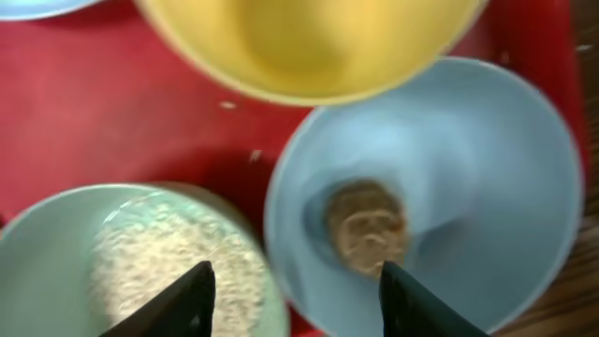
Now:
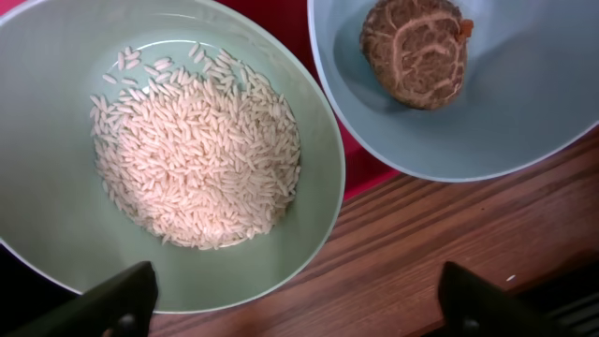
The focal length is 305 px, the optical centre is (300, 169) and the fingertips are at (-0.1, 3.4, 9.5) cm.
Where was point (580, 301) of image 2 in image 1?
out of view
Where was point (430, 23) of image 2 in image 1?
[372, 219]
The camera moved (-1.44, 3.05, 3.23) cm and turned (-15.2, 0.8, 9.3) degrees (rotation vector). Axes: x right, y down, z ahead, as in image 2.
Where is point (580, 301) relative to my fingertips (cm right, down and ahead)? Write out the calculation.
Match in image 1: out of view, so can't triangulate
Depth by eye ~ 21.9 cm
Right of the camera ~ 20.4 cm
Down from the camera ~ 9.6 cm
Offset = (right, down, depth) - fingertips = (20.4, 9.6, 21.9) - (-0.1, 3.4, 9.5) = (20.5, 6.2, 12.4) cm
Between the fingers? no
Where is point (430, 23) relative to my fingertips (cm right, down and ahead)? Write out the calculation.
Match in image 1: (372, 219)
Lens distortion: small
With the camera's turn undone = (372, 219) rotated by (15.2, -0.8, -9.3) degrees = (368, 126)
Disparity in y = 126 - 23 = 103 px
Pixels from centre = 126 - 169 = -43 px
Depth = (focal length * move down - pixels from centre * move ahead) / disparity = (305 * 3.05 - (-43) * 3.23) / 103 = (930.25 - (-138.89)) / 103 = 1069.14 / 103 = 10.4 cm
Right of the camera = (x - centre x) * depth / focal length = (430 - 300) * 10.4 / 305 = 4.4 cm
Down from the camera = (y - centre y) * depth / focal length = (23 - 169) * 10.4 / 305 = -5.0 cm
Offset = (right, down, depth) - fingertips = (4.4, -5.0, 10.4) - (-0.1, 3.4, 9.5) = (4.5, -8.4, 0.9) cm
Between the fingers? no
